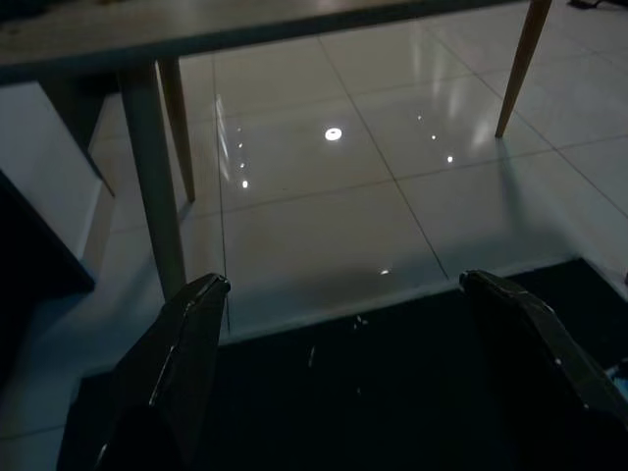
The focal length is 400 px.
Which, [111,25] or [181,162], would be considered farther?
[181,162]

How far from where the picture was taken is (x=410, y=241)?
41.80 inches

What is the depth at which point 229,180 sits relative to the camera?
1.252m

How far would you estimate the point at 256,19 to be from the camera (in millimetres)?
384

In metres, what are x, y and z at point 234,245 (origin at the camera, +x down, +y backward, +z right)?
(0.028, -1.080, -0.228)

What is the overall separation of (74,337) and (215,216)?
1.507 ft

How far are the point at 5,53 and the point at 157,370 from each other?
444 mm

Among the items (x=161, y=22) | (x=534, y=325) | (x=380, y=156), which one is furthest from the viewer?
(x=380, y=156)

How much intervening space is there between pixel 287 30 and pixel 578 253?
0.960 meters

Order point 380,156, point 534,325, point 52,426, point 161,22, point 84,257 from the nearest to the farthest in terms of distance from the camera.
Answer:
point 534,325
point 161,22
point 52,426
point 84,257
point 380,156

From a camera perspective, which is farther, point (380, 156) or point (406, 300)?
point (380, 156)

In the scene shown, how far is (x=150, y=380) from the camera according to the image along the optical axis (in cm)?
6.8

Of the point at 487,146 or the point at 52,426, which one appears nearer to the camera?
the point at 52,426

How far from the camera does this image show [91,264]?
1013 mm

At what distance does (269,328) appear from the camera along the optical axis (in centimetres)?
91.5

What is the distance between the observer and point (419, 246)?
41.34 inches

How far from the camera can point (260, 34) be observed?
37.4 centimetres

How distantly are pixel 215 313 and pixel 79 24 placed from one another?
1.499 feet

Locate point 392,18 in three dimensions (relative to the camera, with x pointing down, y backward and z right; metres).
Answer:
(-0.211, -0.386, 0.072)

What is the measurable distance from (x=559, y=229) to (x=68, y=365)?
1.248m

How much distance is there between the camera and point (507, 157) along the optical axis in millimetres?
1256

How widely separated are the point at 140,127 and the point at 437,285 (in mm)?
738

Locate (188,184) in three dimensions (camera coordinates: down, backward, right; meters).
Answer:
(-0.145, -1.144, -0.371)
